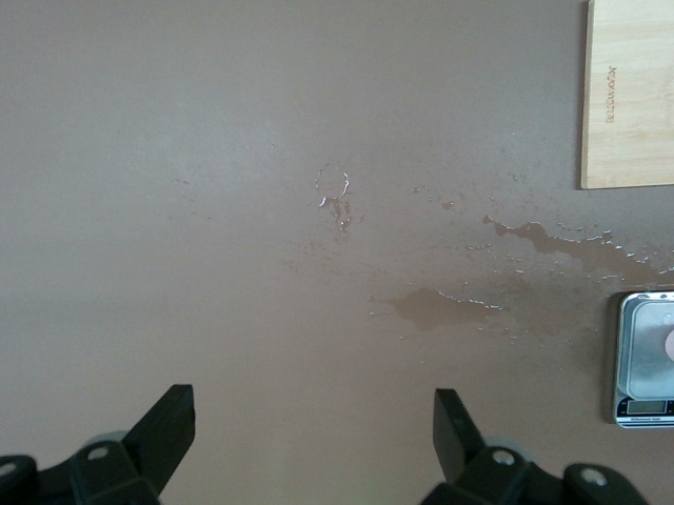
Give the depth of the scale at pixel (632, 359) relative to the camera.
21.8 inches
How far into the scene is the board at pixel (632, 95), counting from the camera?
20.8 inches
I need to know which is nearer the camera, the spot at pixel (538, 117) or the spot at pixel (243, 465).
the spot at pixel (538, 117)
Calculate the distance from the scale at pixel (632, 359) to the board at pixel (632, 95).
13.9 inches
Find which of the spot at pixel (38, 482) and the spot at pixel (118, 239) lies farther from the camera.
the spot at pixel (118, 239)
